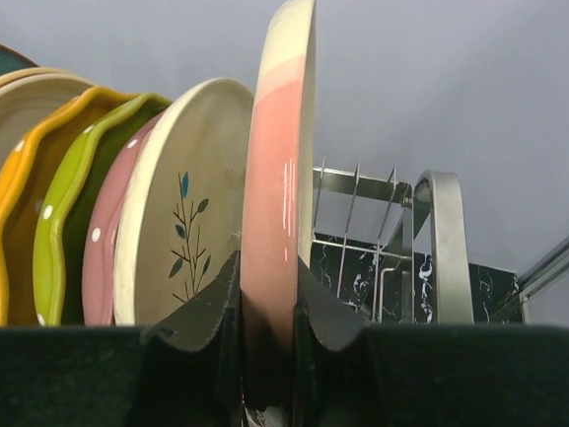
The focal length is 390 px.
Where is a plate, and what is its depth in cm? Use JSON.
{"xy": [83, 169], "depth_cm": 18.0}
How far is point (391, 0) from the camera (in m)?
0.38
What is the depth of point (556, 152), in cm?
47.1
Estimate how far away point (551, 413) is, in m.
0.03
